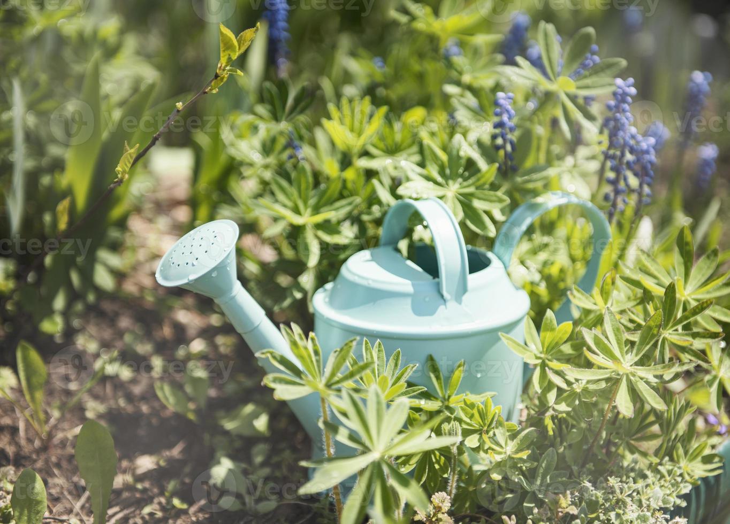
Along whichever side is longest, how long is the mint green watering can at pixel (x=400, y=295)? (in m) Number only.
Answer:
0.194
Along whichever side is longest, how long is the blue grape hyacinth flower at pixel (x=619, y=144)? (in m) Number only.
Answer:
0.071
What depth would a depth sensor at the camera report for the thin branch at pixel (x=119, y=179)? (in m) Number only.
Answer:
0.424
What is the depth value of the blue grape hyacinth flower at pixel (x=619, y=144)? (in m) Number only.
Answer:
0.484
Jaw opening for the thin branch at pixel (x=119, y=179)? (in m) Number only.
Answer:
0.004
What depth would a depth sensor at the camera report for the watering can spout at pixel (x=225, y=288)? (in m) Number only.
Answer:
0.408
